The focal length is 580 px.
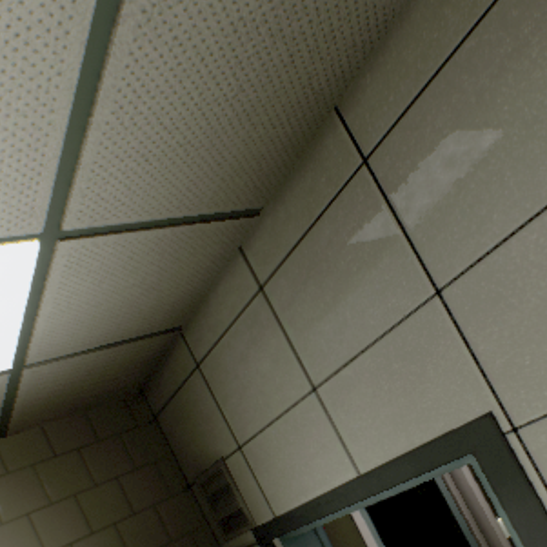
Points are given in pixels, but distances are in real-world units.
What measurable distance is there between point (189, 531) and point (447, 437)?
2318 millimetres

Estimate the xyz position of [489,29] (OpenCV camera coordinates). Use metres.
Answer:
(0.56, -0.60, 1.54)

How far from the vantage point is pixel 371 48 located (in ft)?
6.04

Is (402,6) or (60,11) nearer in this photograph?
(60,11)

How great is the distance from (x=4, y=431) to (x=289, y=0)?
282cm

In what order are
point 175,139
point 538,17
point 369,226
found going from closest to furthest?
1. point 538,17
2. point 175,139
3. point 369,226

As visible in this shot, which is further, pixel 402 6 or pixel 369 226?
pixel 369 226

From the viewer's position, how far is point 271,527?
2.88 metres

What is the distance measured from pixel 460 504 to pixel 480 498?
0.18 metres

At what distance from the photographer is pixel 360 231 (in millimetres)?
2024

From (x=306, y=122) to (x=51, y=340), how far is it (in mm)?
1412

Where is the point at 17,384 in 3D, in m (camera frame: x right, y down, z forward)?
(-1.16, 0.54, 2.90)

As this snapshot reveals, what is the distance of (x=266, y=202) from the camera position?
2384 millimetres

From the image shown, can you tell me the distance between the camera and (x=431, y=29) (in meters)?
1.68

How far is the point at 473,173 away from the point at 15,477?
2997 millimetres

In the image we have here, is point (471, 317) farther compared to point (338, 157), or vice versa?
point (338, 157)

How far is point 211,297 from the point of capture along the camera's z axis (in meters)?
2.90

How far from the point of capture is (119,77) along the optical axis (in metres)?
1.55

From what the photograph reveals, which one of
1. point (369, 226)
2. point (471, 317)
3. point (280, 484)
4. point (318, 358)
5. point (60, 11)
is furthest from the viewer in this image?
point (280, 484)

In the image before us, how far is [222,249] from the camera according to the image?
2.58 m

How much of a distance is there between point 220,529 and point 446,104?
272 cm

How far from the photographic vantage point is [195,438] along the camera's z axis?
3378 mm

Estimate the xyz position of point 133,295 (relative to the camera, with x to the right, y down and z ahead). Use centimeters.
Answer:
(-56, 12, 258)
